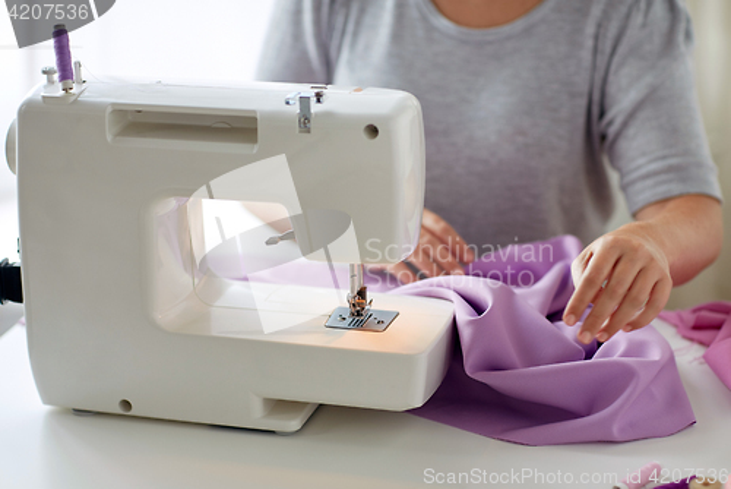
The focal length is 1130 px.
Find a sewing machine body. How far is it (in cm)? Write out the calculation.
Position in the image: (165, 292)
Opposite edges: (22, 224), (449, 303)
Size in the image = √((449 − 22)² + (303 − 224)²) = 434 px
True size ≈ 36.0 cm
Distance from the camera = focal length × true size ÷ size in the image = 1130 × 36.0 ÷ 434 = 93.7 cm
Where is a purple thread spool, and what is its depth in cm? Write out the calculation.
Position in the image: (63, 56)
Opposite edges: (59, 24), (67, 90)
Size in the image = √((67 − 59)² + (90 − 24)²) = 66 px
True size ≈ 5.5 cm
Distance from the camera = focal length × true size ÷ size in the image = 1130 × 5.5 ÷ 66 = 94.2 cm
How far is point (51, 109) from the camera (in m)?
0.924
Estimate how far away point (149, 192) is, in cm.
92.3
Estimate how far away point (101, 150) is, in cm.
92.3
